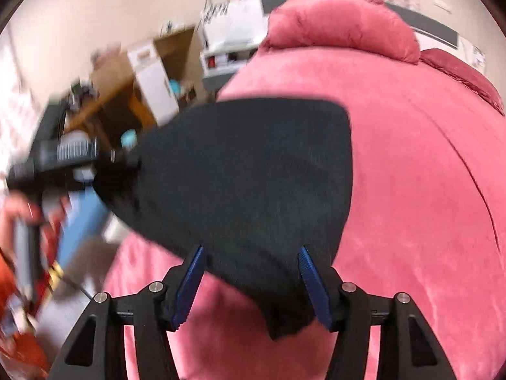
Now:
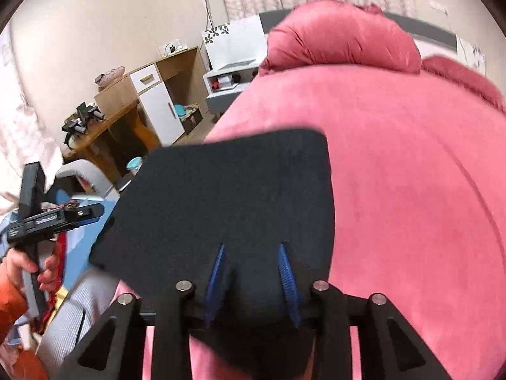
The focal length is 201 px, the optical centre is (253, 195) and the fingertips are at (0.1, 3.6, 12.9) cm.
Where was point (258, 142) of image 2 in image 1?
[273, 111]
